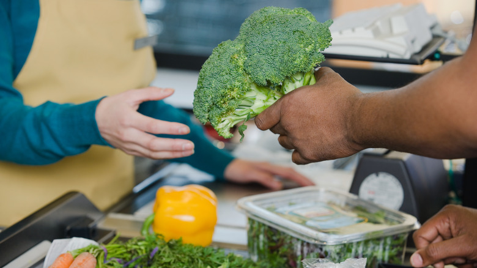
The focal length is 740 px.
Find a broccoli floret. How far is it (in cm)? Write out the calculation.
Location: (259, 67)
Opposite edges: (198, 118), (330, 20)
Span in pixels = √((330 - 198)² + (118 - 20)²) = 164 px
Real span ≈ 18.3 cm
Distance from the camera = focal length · real span / span in pixels = 740 · 18.3 / 164 = 82.6 cm
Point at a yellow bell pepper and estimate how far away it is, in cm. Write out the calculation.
Location: (186, 213)
Opposite edges: (154, 204), (216, 223)
Span in pixels = √((216 - 154)² + (223 - 204)²) = 65 px
Real span ≈ 8.9 cm
Distance from the camera = focal length · real span / span in pixels = 740 · 8.9 / 65 = 101.3 cm
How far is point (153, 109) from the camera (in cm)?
129.2
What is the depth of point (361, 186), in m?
1.05
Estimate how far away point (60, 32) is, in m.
1.13
